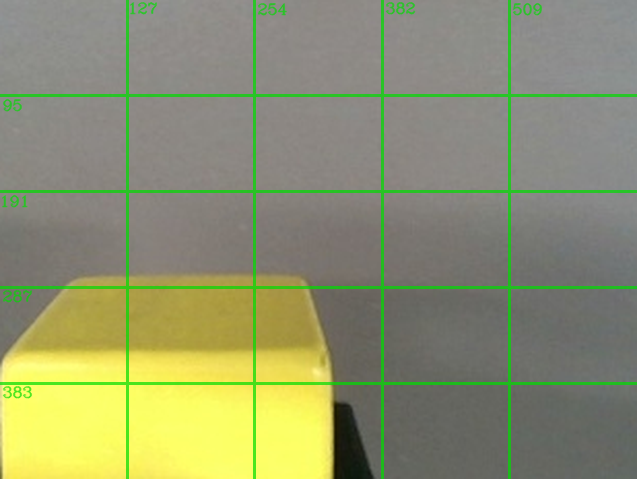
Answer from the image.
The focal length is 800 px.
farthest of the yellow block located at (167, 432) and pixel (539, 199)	pixel (539, 199)
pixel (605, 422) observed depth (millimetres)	283
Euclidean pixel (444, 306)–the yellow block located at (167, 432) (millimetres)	167
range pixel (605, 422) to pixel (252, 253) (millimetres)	131
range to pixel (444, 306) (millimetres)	270
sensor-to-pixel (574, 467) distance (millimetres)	286
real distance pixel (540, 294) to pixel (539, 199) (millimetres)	31
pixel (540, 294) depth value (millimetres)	271
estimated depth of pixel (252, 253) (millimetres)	262
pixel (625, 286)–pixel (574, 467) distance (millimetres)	64
